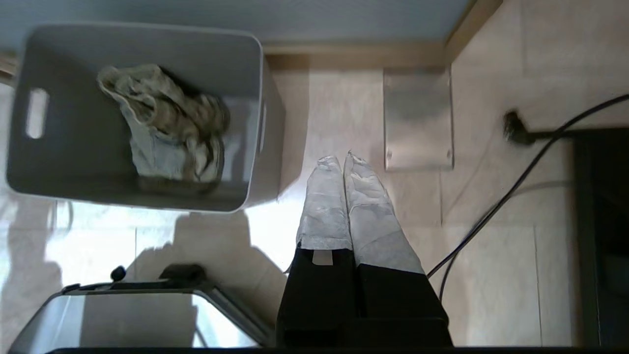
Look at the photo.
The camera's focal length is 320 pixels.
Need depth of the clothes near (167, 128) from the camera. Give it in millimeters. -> 600 millimeters
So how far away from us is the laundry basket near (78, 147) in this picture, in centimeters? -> 58.0 centimeters
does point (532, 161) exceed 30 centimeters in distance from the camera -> yes
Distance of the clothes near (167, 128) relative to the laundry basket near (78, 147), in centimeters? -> 16.5 centimeters
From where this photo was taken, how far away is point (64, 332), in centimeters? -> 48.8 centimeters
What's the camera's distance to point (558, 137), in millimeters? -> 645 millimeters
